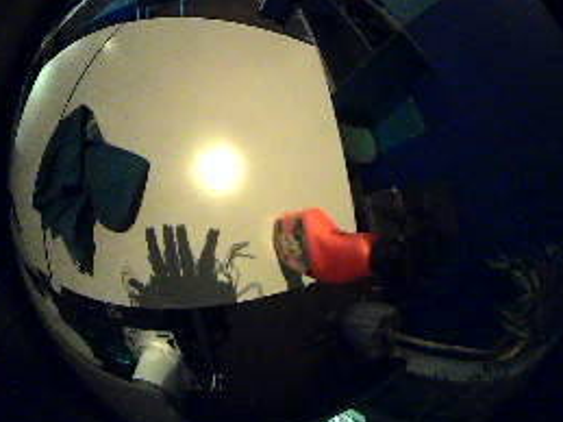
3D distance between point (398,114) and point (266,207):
56.4 inches
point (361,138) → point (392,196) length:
22.1 inches
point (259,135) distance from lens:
13.9 inches
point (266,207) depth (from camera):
13.5 inches
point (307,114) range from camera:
16.2 inches
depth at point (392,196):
39.9 inches
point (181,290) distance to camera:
10.5 inches
